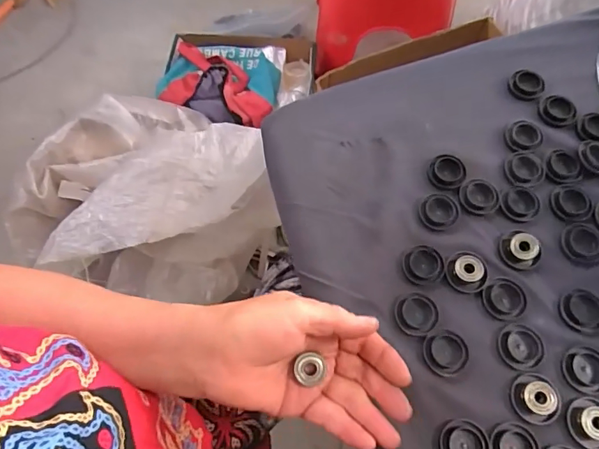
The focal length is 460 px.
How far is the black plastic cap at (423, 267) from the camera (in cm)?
37.1
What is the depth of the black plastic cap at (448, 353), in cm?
34.3
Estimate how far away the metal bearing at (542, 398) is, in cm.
32.7
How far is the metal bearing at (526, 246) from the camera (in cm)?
37.1
